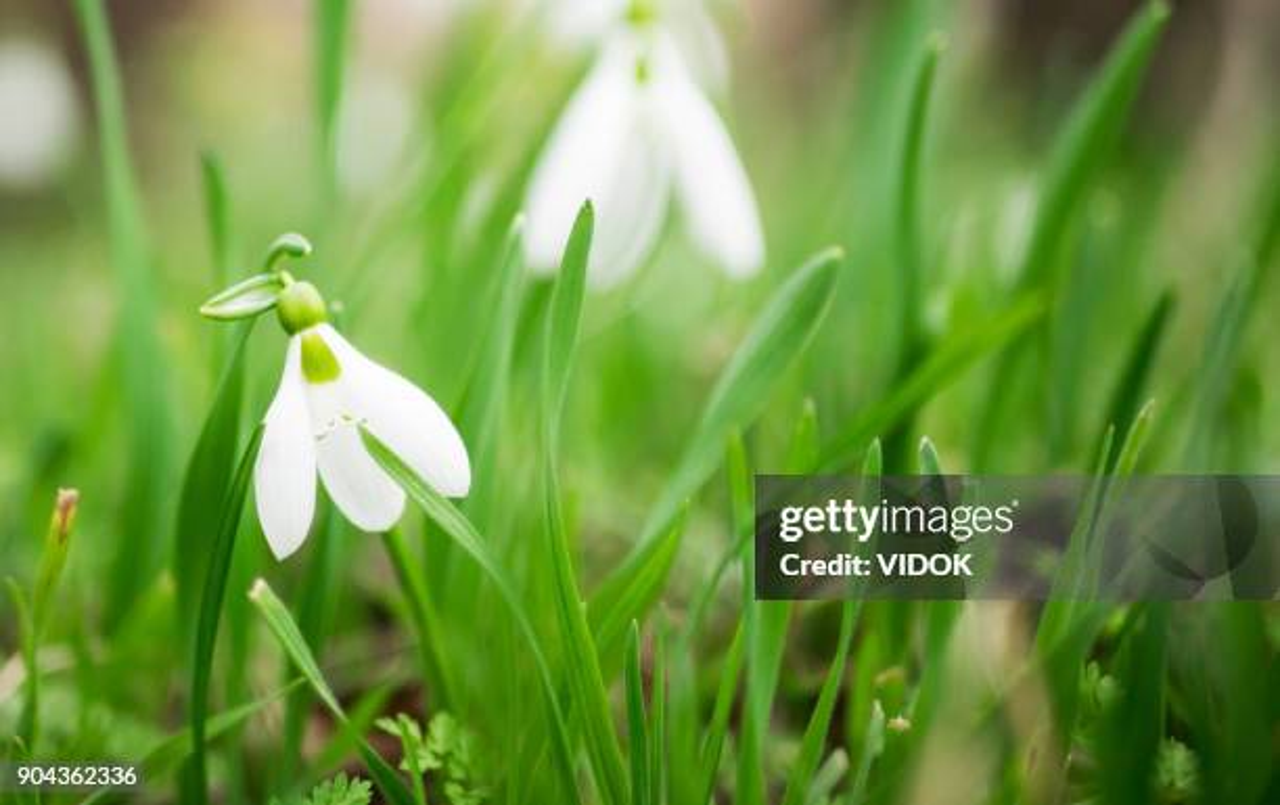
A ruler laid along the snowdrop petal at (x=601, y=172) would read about 1.2 in.
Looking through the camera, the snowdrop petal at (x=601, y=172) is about 9.3 in away.
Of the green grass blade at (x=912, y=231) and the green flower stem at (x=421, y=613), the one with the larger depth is the green grass blade.
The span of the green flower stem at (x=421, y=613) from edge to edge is 0.1 in.
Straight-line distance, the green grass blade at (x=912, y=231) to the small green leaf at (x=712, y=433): 1.8 in.
